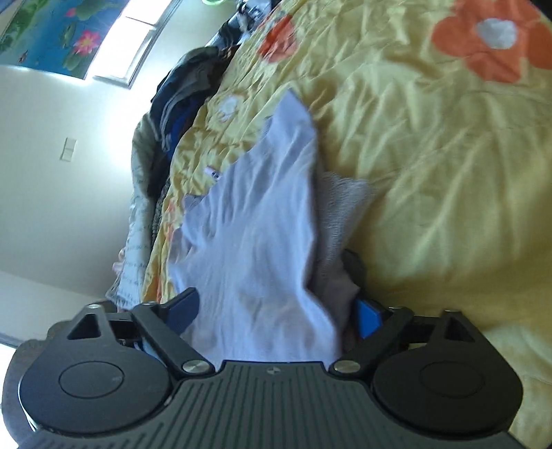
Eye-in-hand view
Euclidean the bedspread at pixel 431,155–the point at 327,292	9 cm
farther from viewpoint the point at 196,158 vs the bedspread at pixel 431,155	The point at 196,158
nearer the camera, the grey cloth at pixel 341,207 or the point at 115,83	The grey cloth at pixel 341,207
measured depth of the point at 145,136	91 cm
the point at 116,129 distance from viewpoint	152 cm
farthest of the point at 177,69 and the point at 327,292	The point at 177,69
